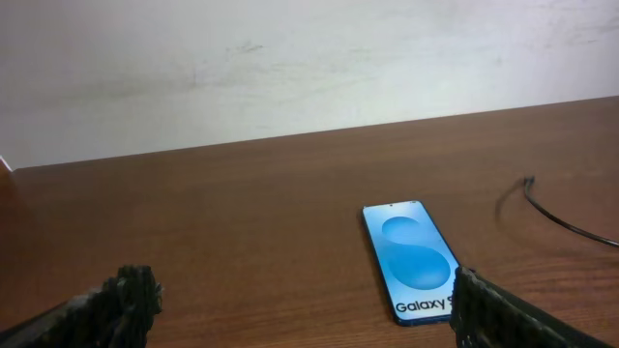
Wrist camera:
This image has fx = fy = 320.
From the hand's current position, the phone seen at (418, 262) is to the right.
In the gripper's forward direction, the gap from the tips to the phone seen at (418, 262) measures 17.0cm.
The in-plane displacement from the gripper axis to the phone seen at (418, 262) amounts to 10.8cm right and 14.3cm down.
